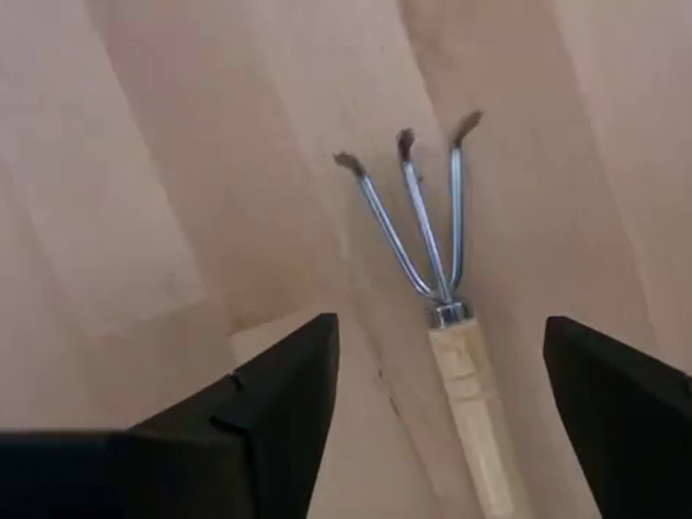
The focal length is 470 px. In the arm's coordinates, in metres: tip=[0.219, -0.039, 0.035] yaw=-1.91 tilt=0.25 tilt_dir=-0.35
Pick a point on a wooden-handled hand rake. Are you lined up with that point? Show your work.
Wooden-handled hand rake: pixel (436, 290)
Where the gripper would land: (436, 298)
Offset right in the picture ~ 0.000 m
Offset up in the picture ~ 0.002 m
Picture right, in the arm's axes = (cos(yaw), sin(yaw)) = (cos(-1.91), sin(-1.91)) = (-0.333, -0.943)
Picture up, in the arm's axes = (-sin(yaw), cos(yaw)) = (0.943, -0.333)
Move = offset right * picture right + offset up * picture up = 0.000 * (-0.333, -0.943) + 0.002 * (0.943, -0.333) = (0.002, -0.001) m
Goal = tip + move = (0.219, -0.039) + (0.002, -0.001) = (0.221, -0.040) m
Distance to move = sqrt(0.002**2 + (-0.001)**2) = 0.002 m
Lined up (within 0.02 m)? 0.002 < 0.02, so yes
